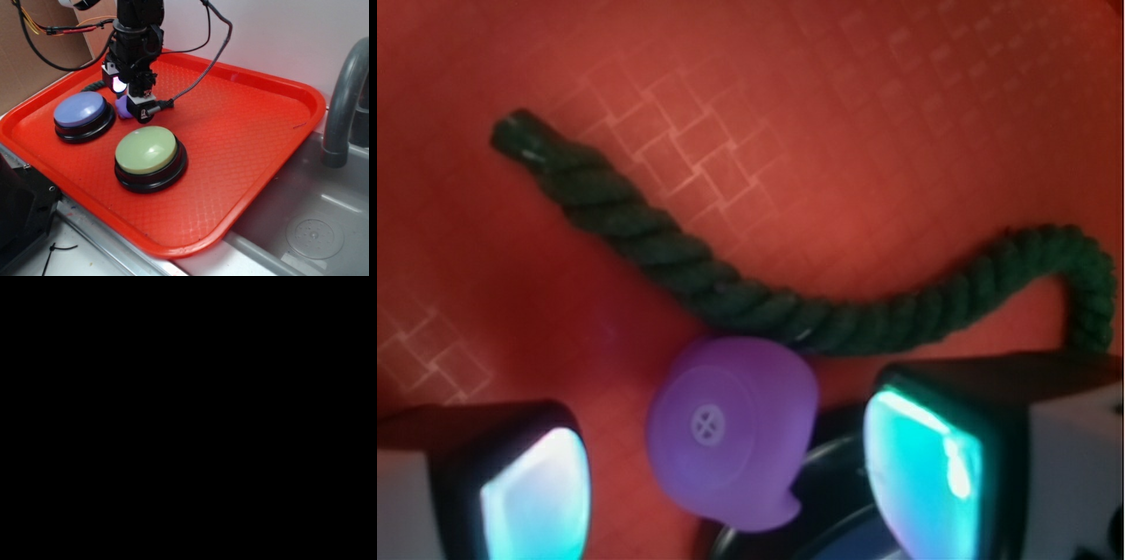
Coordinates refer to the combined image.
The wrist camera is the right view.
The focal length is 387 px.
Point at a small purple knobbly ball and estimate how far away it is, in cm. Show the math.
Pixel: (729, 435)
Opposite edges: (713, 518), (746, 337)
Span in the image = sqrt((746 - 713)^2 + (518 - 337)^2) = 184 px
Physical span ≈ 3.1 cm
Depth = focal length * physical span / span in the image = 387 * 3.1 / 184 = 6.5 cm
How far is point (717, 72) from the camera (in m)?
0.072
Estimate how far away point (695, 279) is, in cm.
6.8
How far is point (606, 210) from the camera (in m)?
0.063
